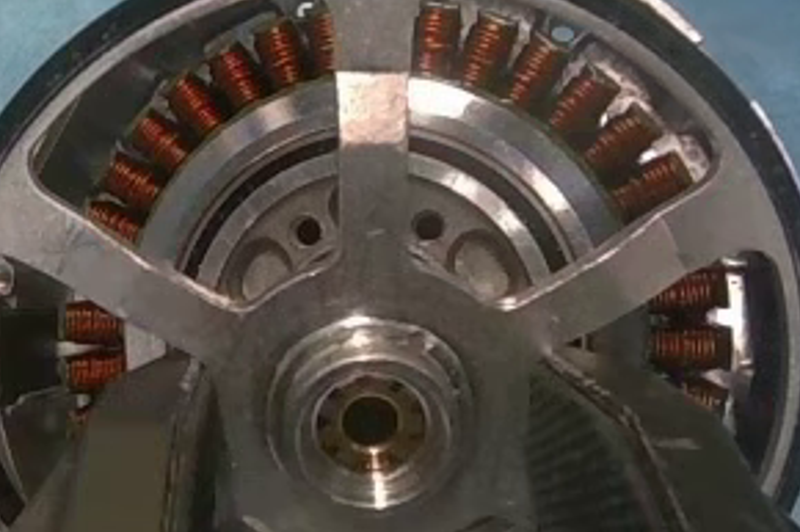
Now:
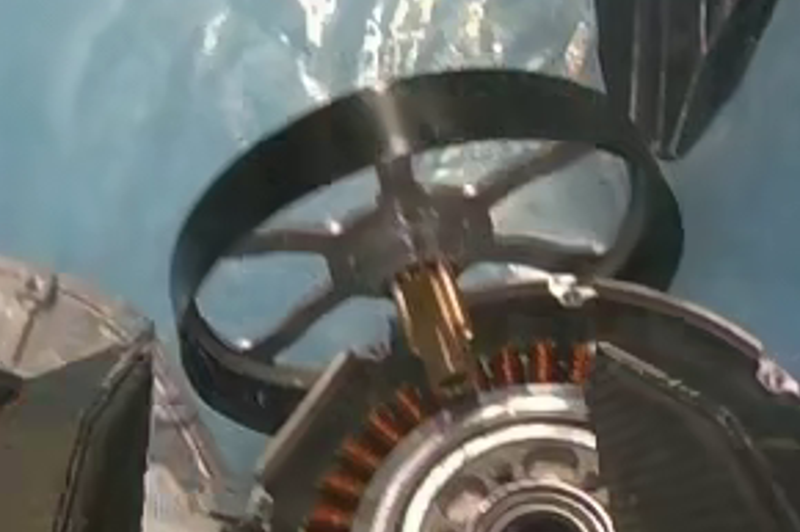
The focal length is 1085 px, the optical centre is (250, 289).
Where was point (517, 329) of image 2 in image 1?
moved
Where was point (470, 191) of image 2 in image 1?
moved
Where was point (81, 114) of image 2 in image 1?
out of view
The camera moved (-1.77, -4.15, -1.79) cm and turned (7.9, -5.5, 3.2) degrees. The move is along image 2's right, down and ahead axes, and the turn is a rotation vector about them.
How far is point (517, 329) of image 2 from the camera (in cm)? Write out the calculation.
Match in image 1: it moved, so can't triangulate
Depth by eye ≈ 16.5 cm
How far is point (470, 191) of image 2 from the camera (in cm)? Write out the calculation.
Match in image 1: it moved, so can't triangulate
Depth by eye ≈ 16.8 cm
